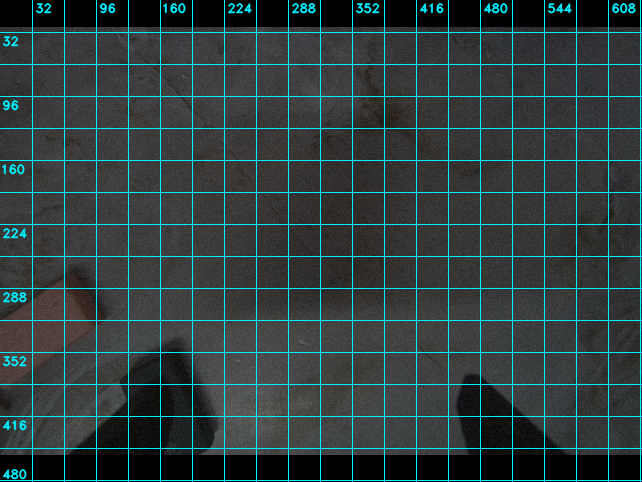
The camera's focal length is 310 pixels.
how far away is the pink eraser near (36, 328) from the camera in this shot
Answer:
13.7 centimeters
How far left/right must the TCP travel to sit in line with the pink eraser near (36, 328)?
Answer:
12.4 centimeters to the left
